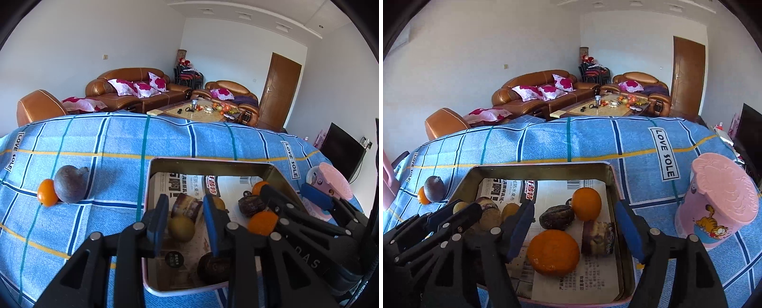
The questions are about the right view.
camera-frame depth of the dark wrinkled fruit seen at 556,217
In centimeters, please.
13.3 centimeters

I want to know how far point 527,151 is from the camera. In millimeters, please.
219 millimeters

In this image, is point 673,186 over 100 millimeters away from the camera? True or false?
true

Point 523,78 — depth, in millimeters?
2154 millimeters

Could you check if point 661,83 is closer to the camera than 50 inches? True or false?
false

